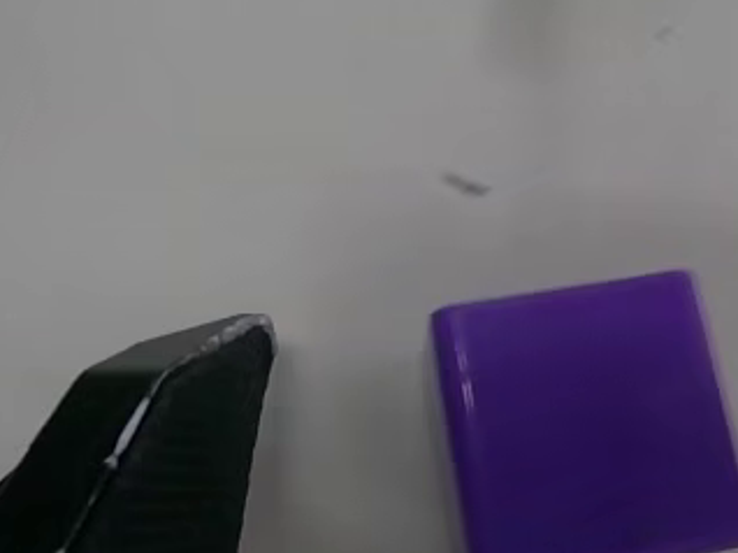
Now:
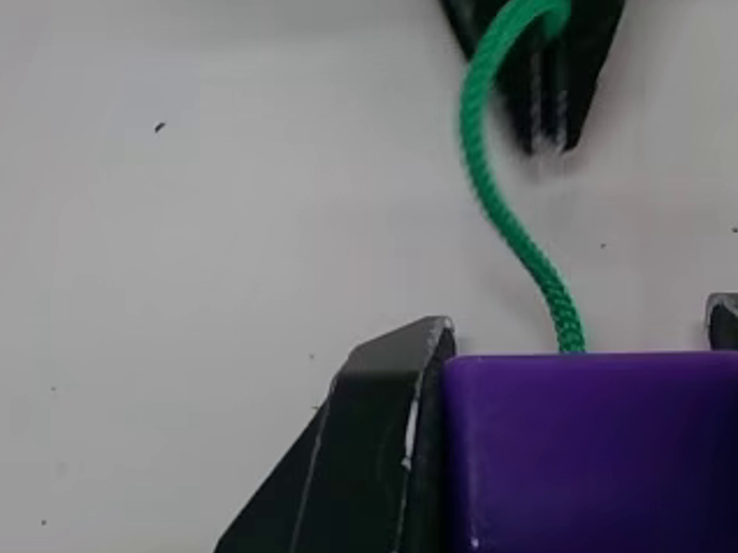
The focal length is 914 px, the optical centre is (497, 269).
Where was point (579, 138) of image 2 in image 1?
moved
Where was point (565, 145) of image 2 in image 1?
moved
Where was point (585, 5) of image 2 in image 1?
moved
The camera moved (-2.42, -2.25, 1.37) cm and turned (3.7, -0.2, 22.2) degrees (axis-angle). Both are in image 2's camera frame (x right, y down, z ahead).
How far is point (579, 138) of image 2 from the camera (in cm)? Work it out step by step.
Same point in image 1: it moved, so can't triangulate
Depth by eye ≈ 10.8 cm
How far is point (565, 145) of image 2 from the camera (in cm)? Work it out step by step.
Same point in image 1: it moved, so can't triangulate
Depth by eye ≈ 10.8 cm
